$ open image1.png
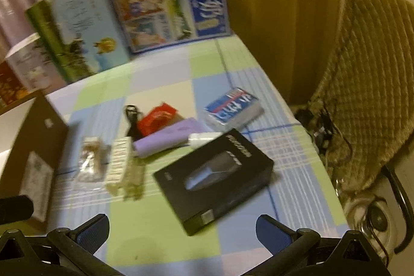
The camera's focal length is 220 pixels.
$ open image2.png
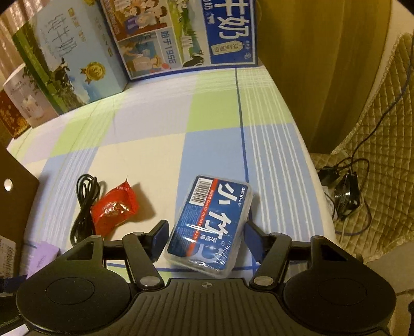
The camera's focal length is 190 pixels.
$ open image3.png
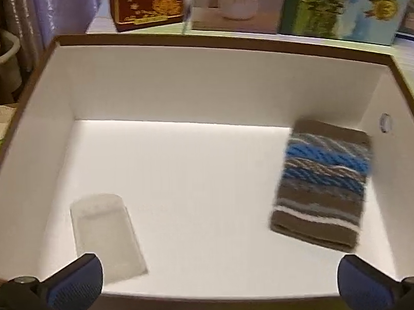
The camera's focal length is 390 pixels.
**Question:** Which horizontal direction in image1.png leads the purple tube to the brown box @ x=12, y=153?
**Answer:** Left

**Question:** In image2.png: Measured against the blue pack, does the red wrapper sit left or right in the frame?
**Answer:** Left

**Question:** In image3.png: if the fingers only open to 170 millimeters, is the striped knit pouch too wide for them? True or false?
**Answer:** False

